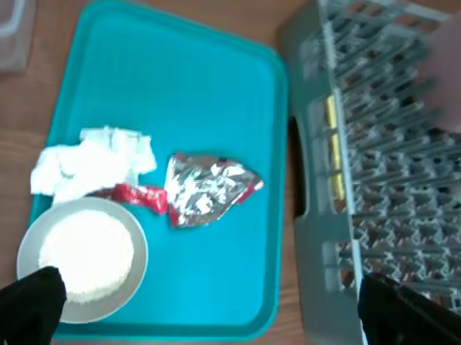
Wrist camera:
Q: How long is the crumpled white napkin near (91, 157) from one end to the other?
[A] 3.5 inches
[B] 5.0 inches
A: B
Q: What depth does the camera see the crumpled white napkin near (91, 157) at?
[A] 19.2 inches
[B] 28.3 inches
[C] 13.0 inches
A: C
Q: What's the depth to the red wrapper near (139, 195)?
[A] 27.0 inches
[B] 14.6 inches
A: B
